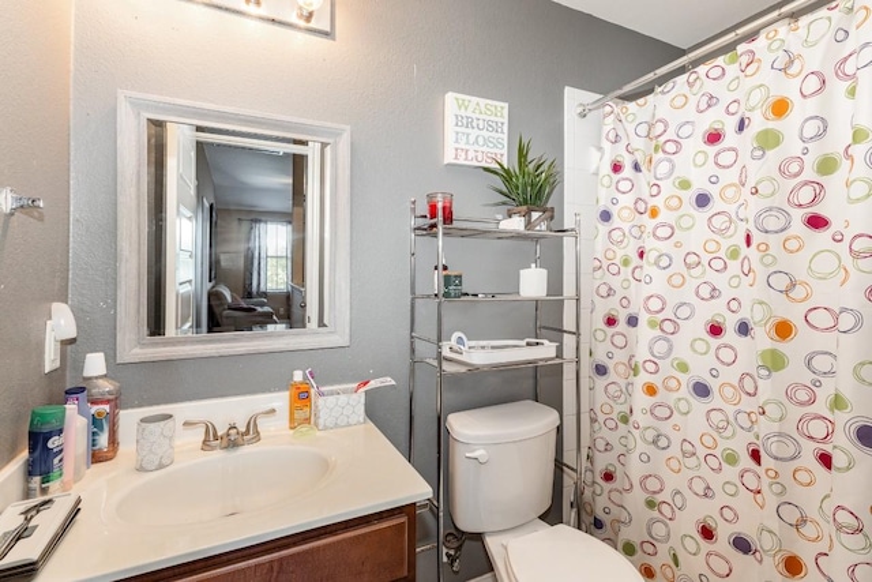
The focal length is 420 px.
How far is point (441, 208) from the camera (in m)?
1.337
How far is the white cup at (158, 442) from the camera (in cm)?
99.3
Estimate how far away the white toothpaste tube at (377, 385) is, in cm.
126.2
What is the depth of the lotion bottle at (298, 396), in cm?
123.3
